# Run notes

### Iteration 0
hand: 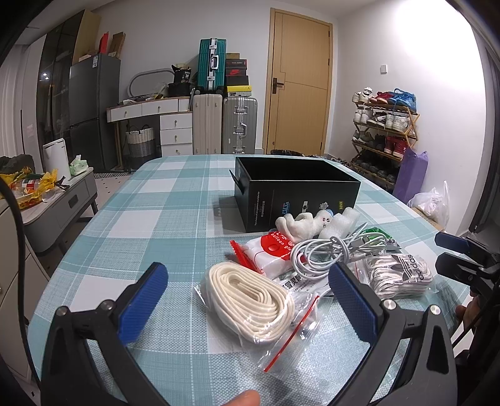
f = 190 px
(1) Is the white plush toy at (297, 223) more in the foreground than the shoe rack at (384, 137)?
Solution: yes
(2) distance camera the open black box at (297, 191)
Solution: 24.1 cm
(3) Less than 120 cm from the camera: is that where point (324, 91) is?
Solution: no
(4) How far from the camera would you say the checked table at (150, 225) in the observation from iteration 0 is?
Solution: 25.4 cm

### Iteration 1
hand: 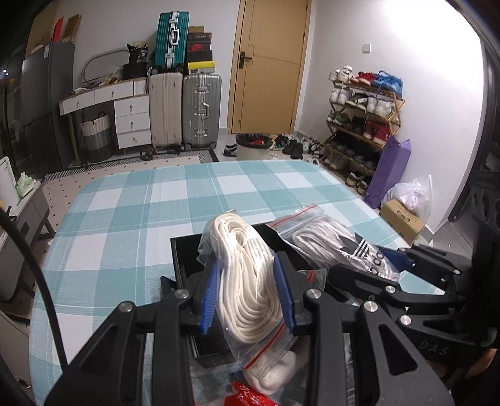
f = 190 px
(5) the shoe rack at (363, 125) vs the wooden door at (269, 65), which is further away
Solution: the wooden door
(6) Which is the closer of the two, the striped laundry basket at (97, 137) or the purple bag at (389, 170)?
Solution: the purple bag
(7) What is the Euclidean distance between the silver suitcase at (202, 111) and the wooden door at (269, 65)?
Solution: 111.2 cm

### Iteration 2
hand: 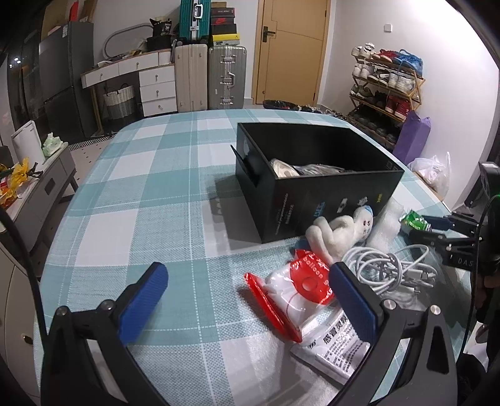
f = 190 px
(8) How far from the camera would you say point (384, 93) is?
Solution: 113.3 cm
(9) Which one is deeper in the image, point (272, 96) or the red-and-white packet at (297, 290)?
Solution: point (272, 96)
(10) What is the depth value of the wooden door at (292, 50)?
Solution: 170.4 cm
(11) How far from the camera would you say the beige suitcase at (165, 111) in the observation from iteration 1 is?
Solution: 144.1 cm

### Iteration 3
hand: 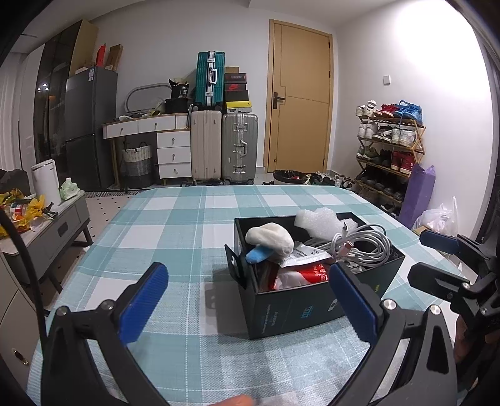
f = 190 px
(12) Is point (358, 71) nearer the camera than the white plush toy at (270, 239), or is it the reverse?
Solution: the white plush toy at (270, 239)
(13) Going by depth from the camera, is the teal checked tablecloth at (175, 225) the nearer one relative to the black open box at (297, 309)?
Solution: no
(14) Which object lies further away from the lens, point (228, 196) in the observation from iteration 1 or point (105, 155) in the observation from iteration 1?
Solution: point (105, 155) in the observation from iteration 1
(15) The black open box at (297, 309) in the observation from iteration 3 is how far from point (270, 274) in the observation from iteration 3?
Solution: 4.8 cm
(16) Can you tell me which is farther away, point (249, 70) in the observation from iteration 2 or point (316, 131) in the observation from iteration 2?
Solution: point (249, 70) in the observation from iteration 2
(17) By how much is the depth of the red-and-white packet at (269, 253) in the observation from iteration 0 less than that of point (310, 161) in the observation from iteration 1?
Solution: 125.4 cm
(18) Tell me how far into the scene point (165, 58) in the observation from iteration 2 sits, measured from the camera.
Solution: 121.1 cm
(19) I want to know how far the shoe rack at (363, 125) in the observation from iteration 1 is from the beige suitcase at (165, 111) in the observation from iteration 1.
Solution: 169.5 cm
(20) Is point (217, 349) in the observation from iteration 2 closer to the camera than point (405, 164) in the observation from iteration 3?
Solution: yes
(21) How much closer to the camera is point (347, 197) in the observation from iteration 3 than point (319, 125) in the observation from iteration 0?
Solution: 186.7 cm
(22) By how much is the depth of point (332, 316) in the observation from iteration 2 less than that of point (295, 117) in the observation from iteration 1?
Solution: 225.6 cm
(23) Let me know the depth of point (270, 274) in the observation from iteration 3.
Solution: 18.2 cm
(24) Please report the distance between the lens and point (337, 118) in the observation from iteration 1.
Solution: 144.1 cm
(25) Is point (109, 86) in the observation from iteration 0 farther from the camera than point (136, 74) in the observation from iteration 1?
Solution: yes
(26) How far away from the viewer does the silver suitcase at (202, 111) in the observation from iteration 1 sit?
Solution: 153.5 cm
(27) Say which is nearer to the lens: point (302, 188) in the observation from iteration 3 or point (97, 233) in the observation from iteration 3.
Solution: point (302, 188) in the observation from iteration 3
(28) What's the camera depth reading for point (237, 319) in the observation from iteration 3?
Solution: 17.7 cm
